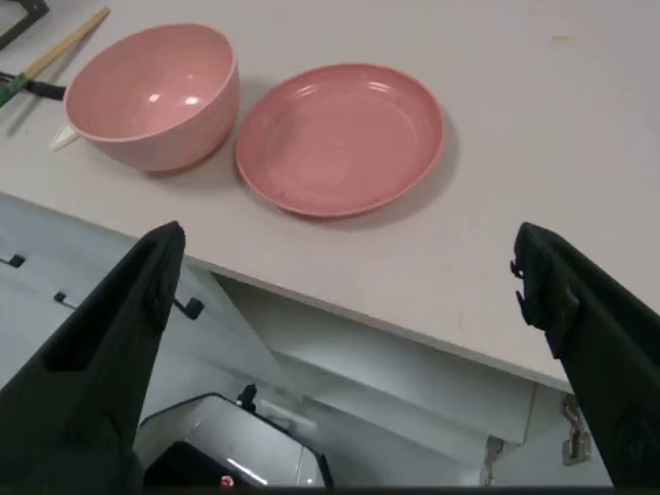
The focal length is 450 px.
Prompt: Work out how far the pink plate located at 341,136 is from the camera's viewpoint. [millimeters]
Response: Its depth is about 386 mm.

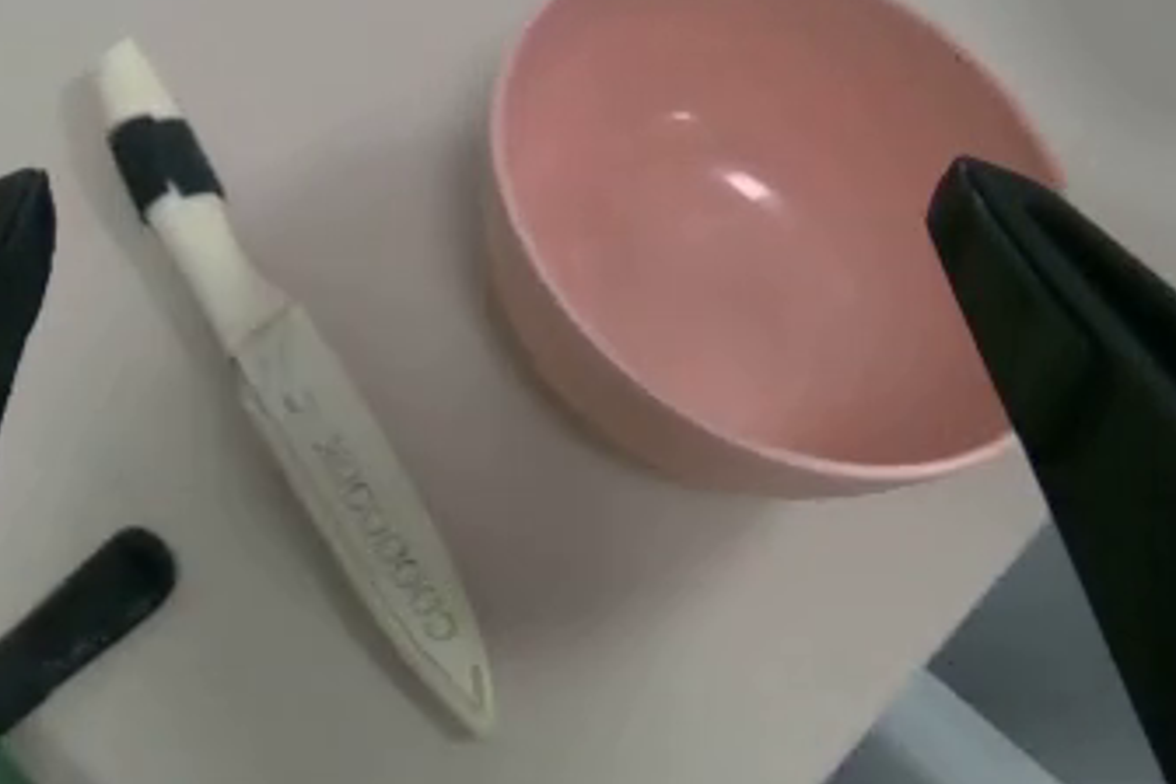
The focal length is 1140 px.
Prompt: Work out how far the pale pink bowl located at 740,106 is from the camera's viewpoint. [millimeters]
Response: Its depth is about 339 mm.

